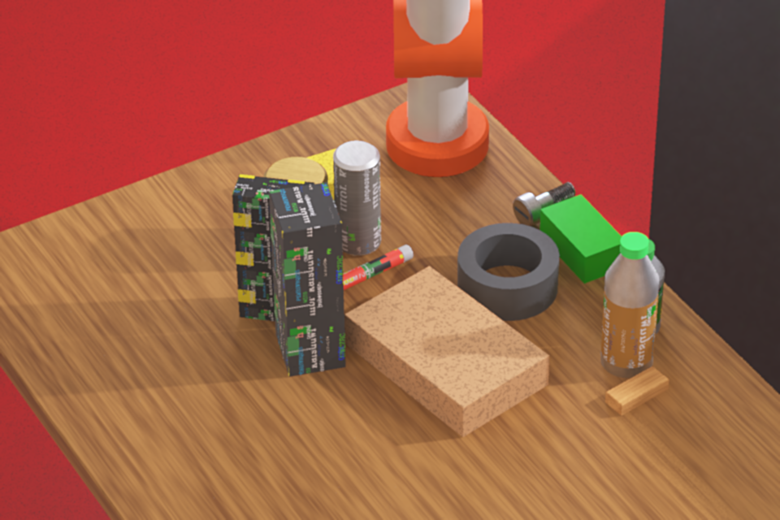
### Compute the depth of point (428,275) in camera coordinates. Roughly is fine. Tell me briefly.
Around 10 ft.

### Estimate depth: the can at pixel (357,197). Roughly is fine. Answer in a sentence.
It's 10 ft away.

### What is the depth value of the marker at pixel (377,266)? Roughly is fine. Tell me briefly.
10 ft from the camera.

### depth of point (462,149)
Roughly is fine. Tell me briefly.
Depth: 11 ft.

### What's the range from the camera to point (502,114)? Roughly is fine. Tell me briefly.
About 15 ft from the camera.

### Point (454,407) — depth? Roughly is fine. Answer in a sentence.
The depth is 10 ft.

### Estimate how far from the lens point (229,205) is. Roughly is fine. Tell me briefly.
Roughly 11 ft.

